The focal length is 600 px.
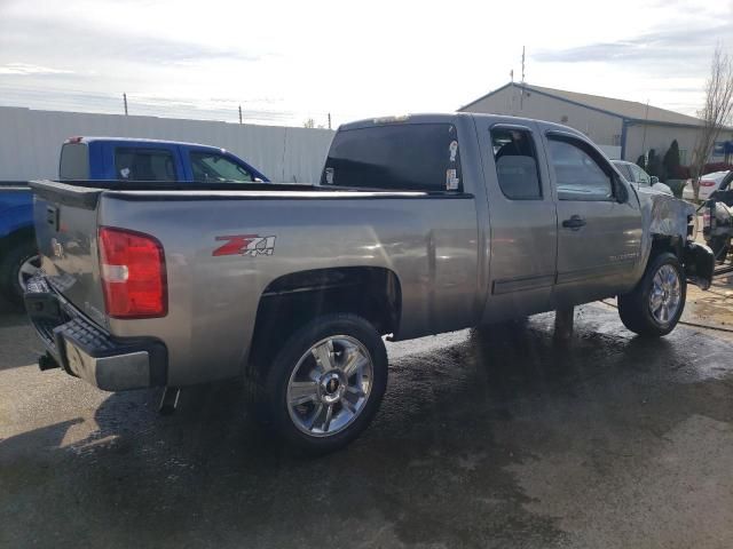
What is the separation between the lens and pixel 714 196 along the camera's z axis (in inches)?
362

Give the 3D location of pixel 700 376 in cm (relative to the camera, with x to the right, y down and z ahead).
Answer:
(274, 84, 491)

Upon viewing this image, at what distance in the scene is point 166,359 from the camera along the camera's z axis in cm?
289

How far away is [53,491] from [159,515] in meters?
0.67

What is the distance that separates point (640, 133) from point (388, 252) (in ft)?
121

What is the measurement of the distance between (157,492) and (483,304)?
2343 mm

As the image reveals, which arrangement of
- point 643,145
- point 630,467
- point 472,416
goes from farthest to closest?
point 643,145, point 472,416, point 630,467

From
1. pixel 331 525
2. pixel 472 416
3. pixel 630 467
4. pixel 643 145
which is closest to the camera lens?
pixel 331 525

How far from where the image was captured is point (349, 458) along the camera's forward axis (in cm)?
352

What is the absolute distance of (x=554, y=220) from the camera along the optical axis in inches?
176

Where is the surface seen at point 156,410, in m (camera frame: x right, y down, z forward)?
(-1.46, 0.94, 4.16)

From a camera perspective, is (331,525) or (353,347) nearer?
(331,525)

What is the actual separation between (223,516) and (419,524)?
3.12ft

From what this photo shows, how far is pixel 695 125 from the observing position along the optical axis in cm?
3897

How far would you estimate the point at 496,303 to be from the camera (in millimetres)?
4207

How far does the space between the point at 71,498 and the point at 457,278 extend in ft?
8.26

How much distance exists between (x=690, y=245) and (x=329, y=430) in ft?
15.6

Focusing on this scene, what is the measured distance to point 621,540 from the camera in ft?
9.07

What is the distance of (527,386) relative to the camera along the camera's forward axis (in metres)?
4.68

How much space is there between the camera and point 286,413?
329cm

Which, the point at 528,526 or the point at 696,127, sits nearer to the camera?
the point at 528,526

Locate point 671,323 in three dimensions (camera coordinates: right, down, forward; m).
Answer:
(3.03, 0.48, 5.94)

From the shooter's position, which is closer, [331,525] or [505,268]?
[331,525]
